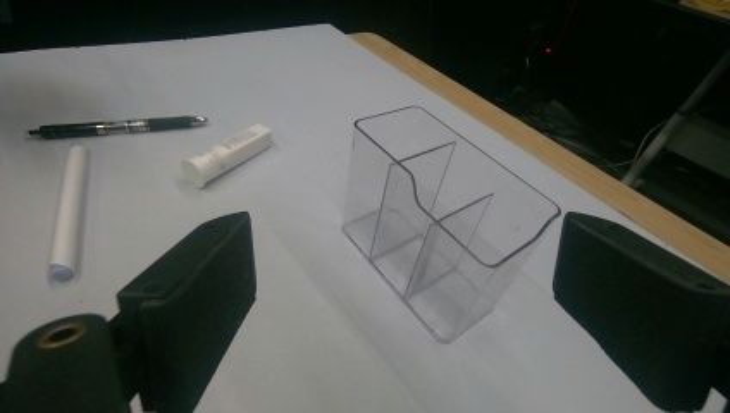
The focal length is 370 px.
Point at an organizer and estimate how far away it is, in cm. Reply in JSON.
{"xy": [414, 222], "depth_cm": 22.7}
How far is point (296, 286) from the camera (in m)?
0.264
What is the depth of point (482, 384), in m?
0.233
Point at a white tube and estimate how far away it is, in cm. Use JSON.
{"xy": [69, 212], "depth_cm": 27.1}
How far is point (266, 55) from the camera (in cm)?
53.3
